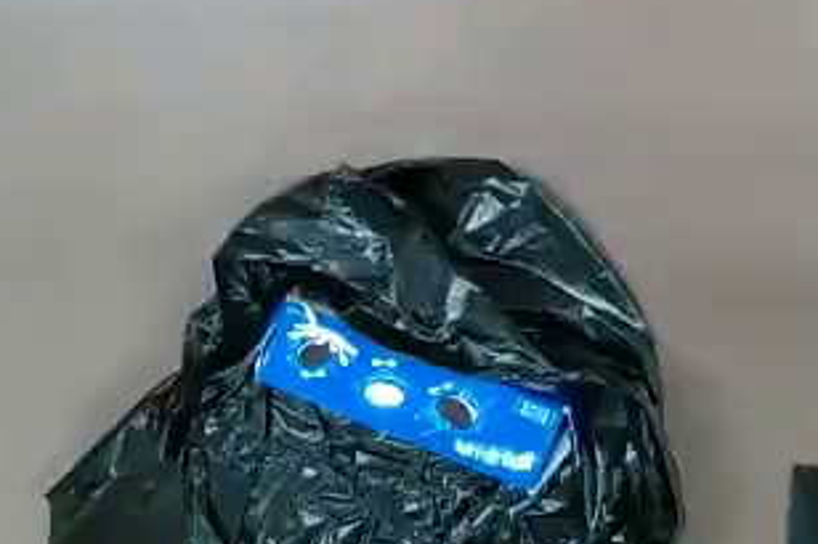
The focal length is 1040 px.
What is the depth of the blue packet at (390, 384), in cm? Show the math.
Physical size ~ 18.5 cm
Opposite edges: (264, 337), (568, 451)
Size in the image = sqrt((568 - 264)**2 + (451 - 337)**2) = 325 px
Depth = focal length * physical size / size in the image = 1040 * 18.5 / 325 = 59.2 cm
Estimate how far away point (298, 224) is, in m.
0.537
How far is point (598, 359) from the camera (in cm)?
59.7
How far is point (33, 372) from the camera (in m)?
0.654
